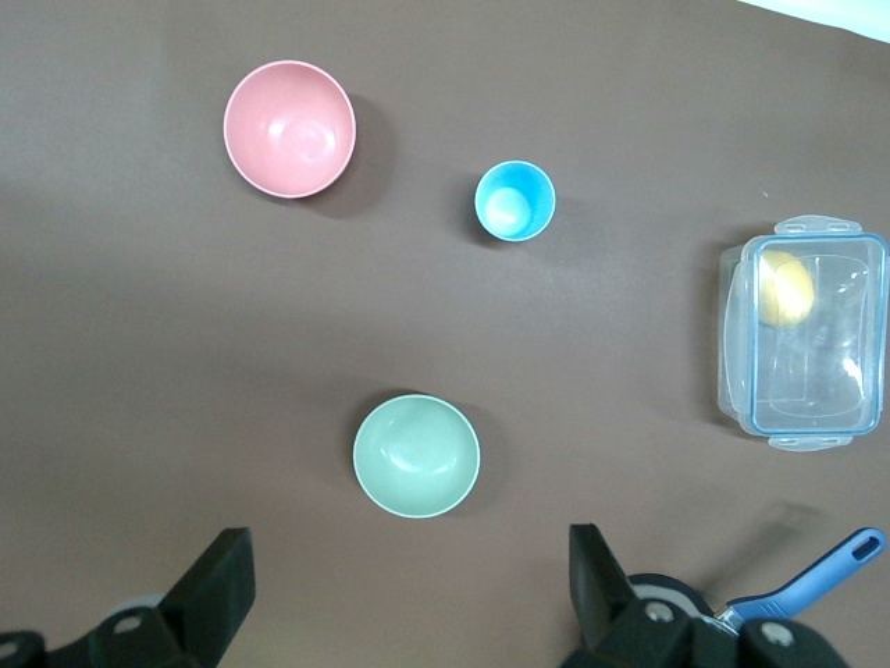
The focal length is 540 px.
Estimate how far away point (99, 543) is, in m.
0.642
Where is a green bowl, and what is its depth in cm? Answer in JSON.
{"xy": [415, 455], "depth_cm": 61.9}
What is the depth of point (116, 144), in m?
0.597
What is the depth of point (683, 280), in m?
0.598
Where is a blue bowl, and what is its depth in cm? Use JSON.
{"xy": [515, 194], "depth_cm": 58.5}
